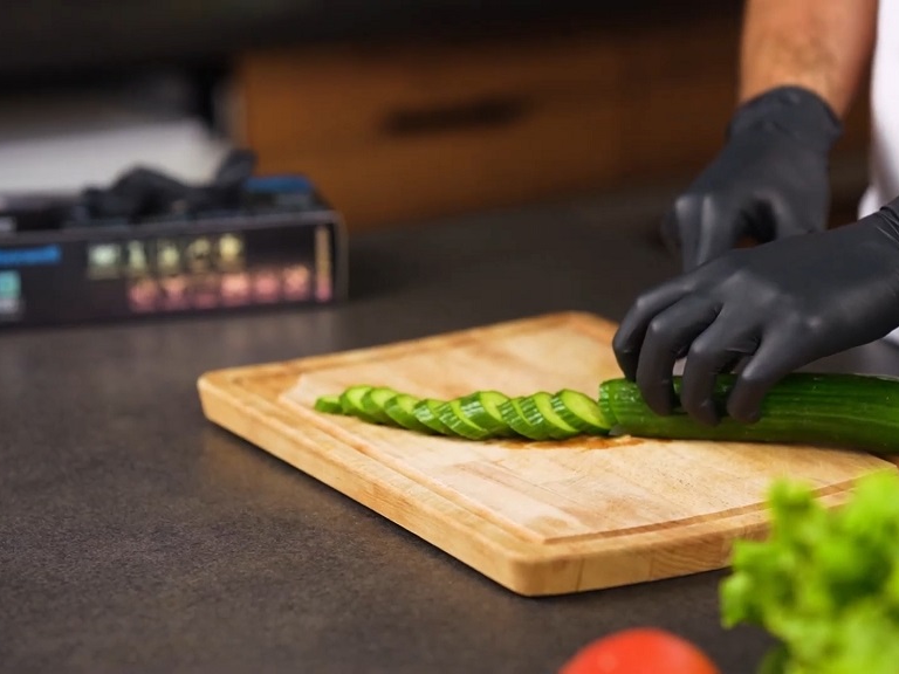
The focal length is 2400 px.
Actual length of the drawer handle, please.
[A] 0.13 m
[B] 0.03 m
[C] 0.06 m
A
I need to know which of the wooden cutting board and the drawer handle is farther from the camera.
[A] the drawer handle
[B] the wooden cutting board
A
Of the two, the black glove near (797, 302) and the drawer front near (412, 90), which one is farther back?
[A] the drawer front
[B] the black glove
A
